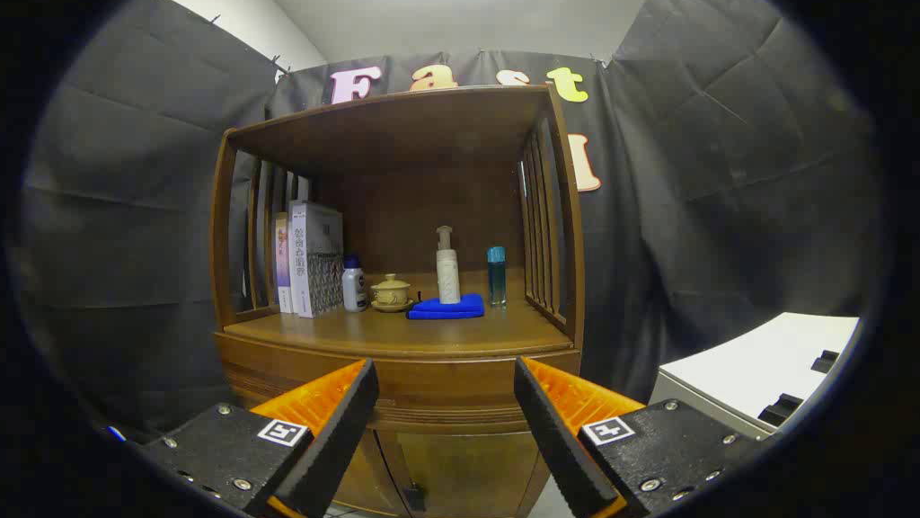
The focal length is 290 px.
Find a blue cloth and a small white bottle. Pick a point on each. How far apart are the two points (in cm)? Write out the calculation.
Blue cloth: at (427, 309), depth ≈ 53.0 cm
Small white bottle: at (447, 255), depth ≈ 61.9 cm
Offset in the image plane ≈ 11.6 cm
Depth offset = 61.9 − 53.0 = 8.9 cm
Distance = √(offset in the image plane² + depth offset²) = √(11.6² + 8.9²) = 14.6 cm
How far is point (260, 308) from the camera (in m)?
0.483
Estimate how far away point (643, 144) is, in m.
1.028
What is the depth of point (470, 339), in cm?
39.4
